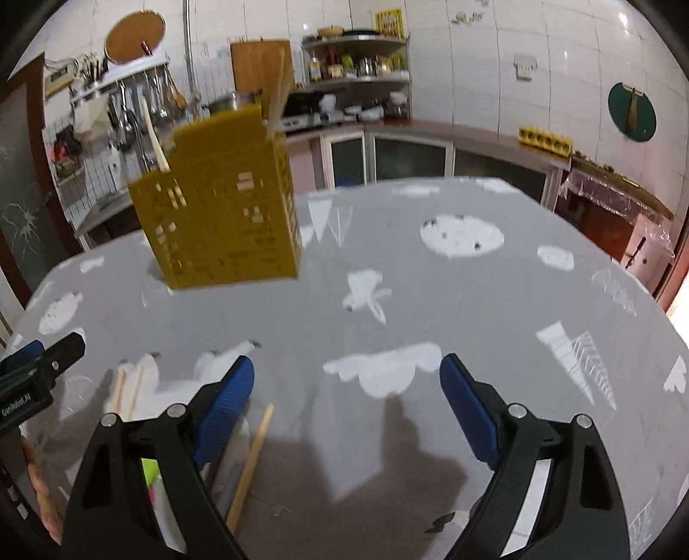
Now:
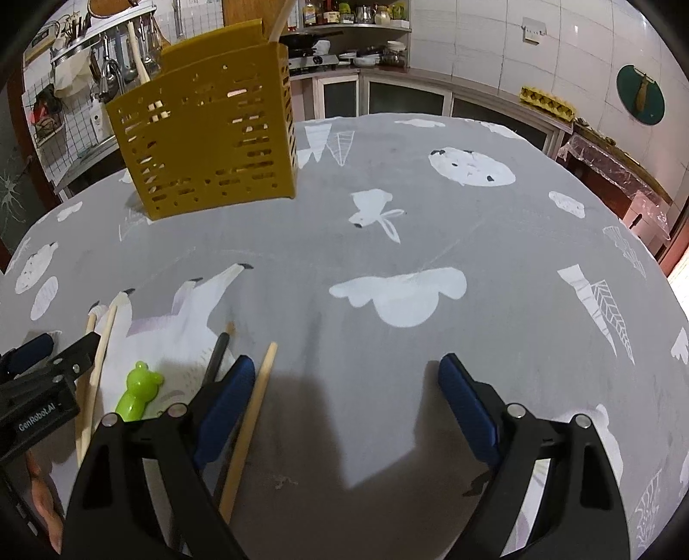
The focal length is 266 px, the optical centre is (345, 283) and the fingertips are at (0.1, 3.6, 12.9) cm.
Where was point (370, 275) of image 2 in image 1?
[357, 353]
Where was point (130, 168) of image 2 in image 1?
[150, 241]
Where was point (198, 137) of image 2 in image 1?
[211, 224]
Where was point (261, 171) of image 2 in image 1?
[266, 256]
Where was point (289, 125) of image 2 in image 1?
[290, 213]
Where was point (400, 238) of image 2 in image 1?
[386, 317]
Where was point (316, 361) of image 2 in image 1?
[311, 423]
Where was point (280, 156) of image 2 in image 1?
[283, 243]
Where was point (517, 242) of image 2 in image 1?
[497, 310]
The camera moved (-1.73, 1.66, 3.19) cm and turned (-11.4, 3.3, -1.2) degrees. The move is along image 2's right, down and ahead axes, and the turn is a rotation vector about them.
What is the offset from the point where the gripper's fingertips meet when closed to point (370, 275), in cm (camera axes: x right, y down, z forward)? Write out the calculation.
Match in image 1: (357, 353)
Lens distortion: small
Corrected for the turn = (357, 353) rotated by (11.4, -3.3, 1.2) degrees = (341, 299)
Parallax in x = 341 − 370 = -29 px
Pixels from centre = 341 − 345 = -4 px
Depth = (focal length × move right − pixels from centre × move ahead) / parallax = (266 × (-1.73) − (-4) × 3.19) / (-29) = (-460.18 − (-12.76)) / (-29) = -447.42 / (-29) = 15.4 cm
Right of the camera = (x − centre x) × depth / focal length = (370 − 345) × 15.4 / 266 = 1.4 cm
Down from the camera = (y − centre y) × depth / focal length = (275 − 283) × 15.4 / 266 = -0.5 cm
Offset = (right, down, depth) − fingertips = (1.4, -0.5, 15.4) − (0.1, 3.6, 12.9) = (1.3, -4.1, 2.5) cm
Between the fingers? no
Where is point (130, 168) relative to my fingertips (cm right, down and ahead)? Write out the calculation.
Match in image 1: (150, 241)
Lens distortion: too large to triangulate
Depth ≈ 16.1 cm
Right of the camera ≈ -19.2 cm
Down from the camera ≈ -10.2 cm
Offset = (right, down, depth) − fingertips = (-19.2, -10.2, 16.1) − (0.1, 3.6, 12.9) = (-19.3, -13.8, 3.2) cm
Between the fingers? no
